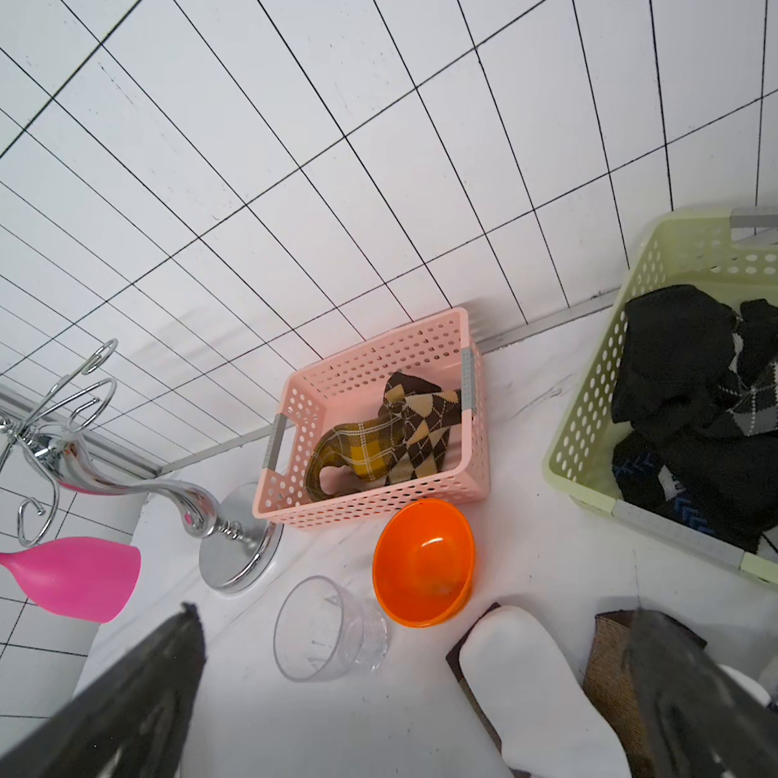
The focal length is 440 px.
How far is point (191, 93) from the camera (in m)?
0.396
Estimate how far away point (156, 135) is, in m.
0.423
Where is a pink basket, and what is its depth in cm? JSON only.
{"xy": [331, 393], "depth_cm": 67.0}
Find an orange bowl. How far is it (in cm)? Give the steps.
Position in the image: (426, 546)
Edge pixels: (373, 563), (474, 563)
Apparent size = 474 - 373 = 101 px
True size: about 10.1 cm
Depth = focal length * true size / apparent size = 440 * 10.1 / 101 = 44.0 cm
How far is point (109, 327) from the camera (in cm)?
61.9
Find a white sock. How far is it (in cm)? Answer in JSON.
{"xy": [560, 741], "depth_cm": 29.3}
